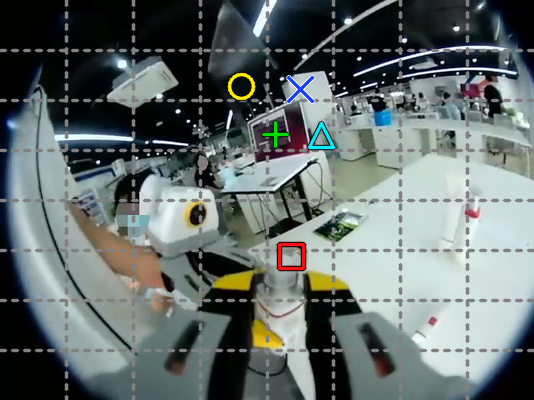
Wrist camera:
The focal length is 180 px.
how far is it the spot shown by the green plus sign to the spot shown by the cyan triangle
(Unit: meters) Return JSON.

{"value_m": 4.10}

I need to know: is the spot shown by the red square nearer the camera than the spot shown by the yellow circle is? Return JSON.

{"value": true}

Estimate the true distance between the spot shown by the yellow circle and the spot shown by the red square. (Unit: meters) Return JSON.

{"value_m": 0.75}

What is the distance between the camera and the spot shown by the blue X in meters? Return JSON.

{"value_m": 4.05}

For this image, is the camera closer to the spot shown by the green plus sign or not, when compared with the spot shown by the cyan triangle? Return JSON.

{"value": true}

